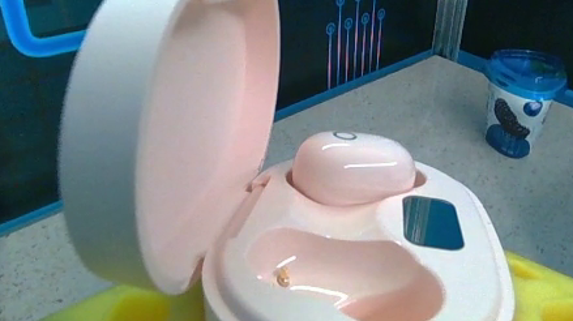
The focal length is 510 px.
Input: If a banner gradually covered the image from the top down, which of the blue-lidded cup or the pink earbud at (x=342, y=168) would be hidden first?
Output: the blue-lidded cup
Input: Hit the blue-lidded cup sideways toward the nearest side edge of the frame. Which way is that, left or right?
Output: right
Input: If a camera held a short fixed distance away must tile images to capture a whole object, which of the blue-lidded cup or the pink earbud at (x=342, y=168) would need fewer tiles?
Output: the pink earbud
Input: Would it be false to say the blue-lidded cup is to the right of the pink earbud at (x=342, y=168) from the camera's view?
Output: no
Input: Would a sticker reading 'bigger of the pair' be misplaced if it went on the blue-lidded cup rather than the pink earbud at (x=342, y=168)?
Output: no
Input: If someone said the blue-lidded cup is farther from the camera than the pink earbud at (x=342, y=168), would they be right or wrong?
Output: right
